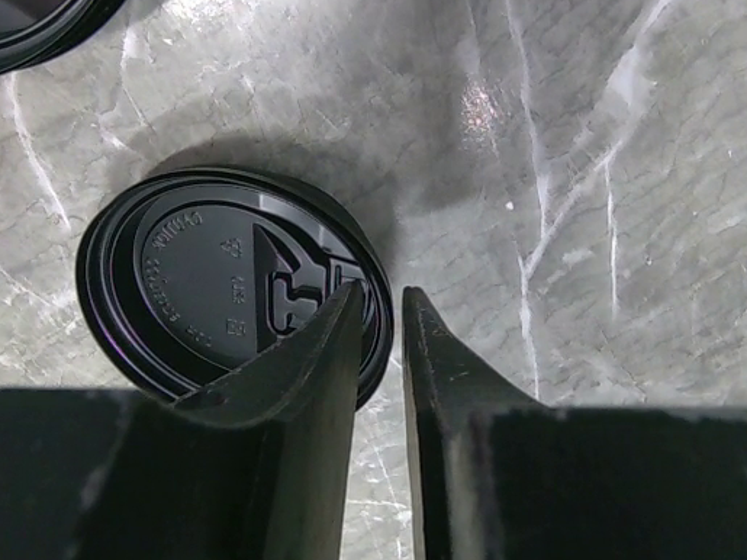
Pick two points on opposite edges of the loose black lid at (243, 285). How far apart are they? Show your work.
Actual span ≈ 9.4 cm
Opposite edges: (75, 278), (390, 292)
Apparent span = √((390 - 75)² + (292 - 278)²) = 315 px
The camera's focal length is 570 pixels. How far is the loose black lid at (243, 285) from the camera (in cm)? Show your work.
Depth = focal length × actual span / apparent span = 570 × 9.4 / 315 = 17.0 cm
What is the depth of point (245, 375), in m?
0.086
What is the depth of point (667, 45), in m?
0.148
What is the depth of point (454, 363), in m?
0.091
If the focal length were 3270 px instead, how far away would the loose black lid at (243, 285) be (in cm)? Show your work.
Depth = focal length × actual span / apparent span = 3270 × 9.4 / 315 = 97.6 cm
